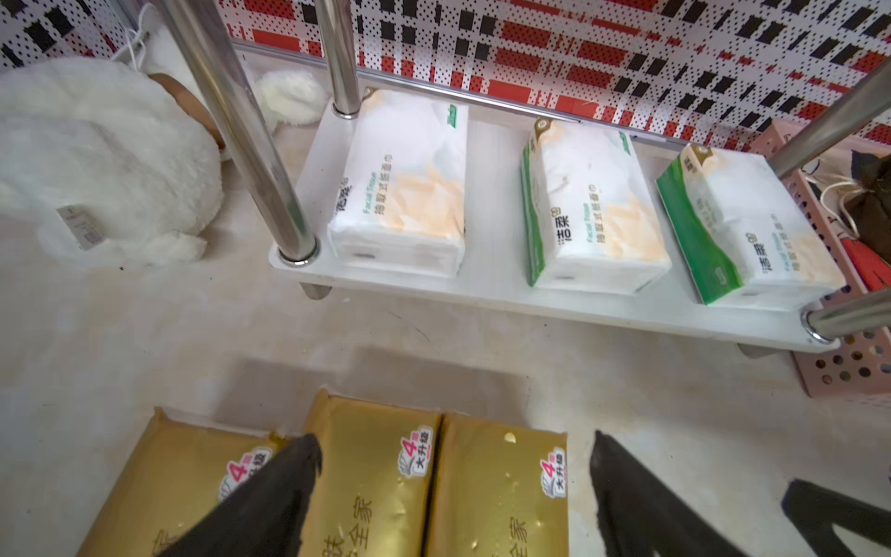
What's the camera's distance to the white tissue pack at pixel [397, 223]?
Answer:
about 19.8 centimetres
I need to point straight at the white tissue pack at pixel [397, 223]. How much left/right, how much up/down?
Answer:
left by 3.3 centimetres, up by 2.6 centimetres
